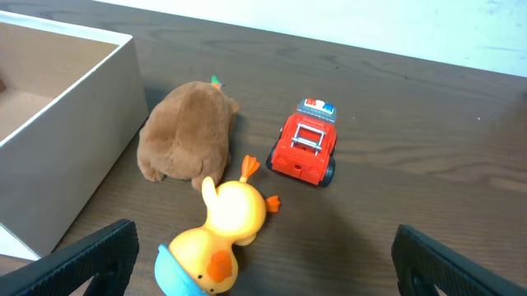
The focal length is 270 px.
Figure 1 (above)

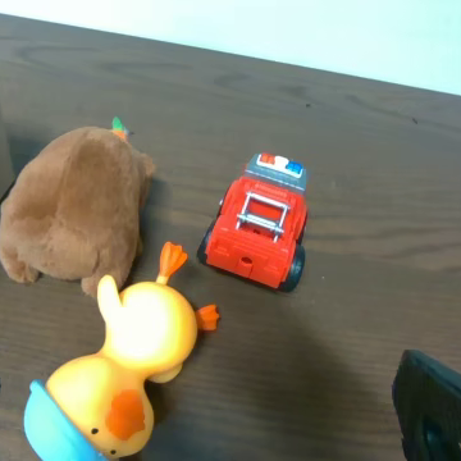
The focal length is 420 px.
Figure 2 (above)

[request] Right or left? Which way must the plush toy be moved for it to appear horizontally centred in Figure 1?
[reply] Right.
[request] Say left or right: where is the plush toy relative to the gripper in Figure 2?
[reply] Left.
